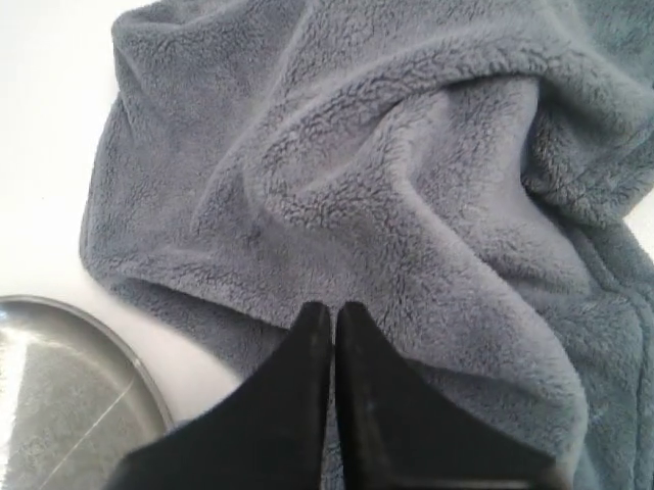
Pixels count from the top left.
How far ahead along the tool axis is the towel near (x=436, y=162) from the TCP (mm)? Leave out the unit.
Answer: 64
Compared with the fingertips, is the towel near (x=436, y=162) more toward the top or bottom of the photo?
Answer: Top.
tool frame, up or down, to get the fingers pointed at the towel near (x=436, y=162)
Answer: up
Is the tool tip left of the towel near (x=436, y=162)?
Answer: Yes.
